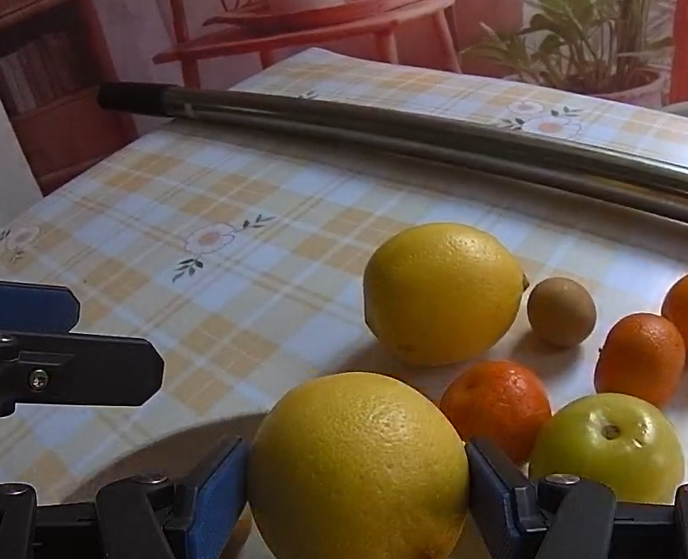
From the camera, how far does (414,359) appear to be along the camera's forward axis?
0.24 metres

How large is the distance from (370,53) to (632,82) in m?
0.46

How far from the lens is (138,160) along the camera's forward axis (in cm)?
48.6

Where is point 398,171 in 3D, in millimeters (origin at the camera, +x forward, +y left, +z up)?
(390, -34, 67)

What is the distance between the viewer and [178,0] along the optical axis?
866mm

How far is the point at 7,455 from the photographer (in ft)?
0.84

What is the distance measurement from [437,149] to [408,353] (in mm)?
174

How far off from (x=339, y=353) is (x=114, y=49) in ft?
2.66

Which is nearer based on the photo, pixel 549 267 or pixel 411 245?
pixel 411 245

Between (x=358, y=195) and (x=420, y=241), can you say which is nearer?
(x=420, y=241)

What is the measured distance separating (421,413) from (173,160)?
1.292 ft

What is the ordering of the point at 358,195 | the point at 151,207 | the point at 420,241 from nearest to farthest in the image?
1. the point at 420,241
2. the point at 358,195
3. the point at 151,207

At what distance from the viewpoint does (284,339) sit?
286 mm

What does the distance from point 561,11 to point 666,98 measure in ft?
0.89

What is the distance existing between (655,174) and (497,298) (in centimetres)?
13.3

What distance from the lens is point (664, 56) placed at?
3.166 feet

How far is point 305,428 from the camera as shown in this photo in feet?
0.40

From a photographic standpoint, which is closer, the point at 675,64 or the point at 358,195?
the point at 358,195

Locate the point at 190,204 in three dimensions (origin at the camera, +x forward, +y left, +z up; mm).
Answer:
(407, 100, 49)

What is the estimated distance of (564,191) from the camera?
0.33 meters

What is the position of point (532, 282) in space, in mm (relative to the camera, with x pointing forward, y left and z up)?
(284, -87, -1)

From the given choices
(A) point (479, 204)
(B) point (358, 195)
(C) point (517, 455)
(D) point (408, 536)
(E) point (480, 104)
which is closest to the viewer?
(D) point (408, 536)

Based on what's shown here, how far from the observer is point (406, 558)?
0.11 meters
